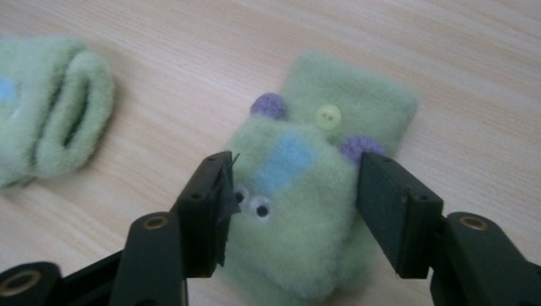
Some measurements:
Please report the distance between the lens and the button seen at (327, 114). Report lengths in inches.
The camera is 4.8 inches from the button seen at (327, 114).
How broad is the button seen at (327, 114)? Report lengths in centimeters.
I'd put it at 1.1 centimeters.
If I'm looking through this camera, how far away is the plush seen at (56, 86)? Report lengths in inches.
It's roughly 5.1 inches from the lens.
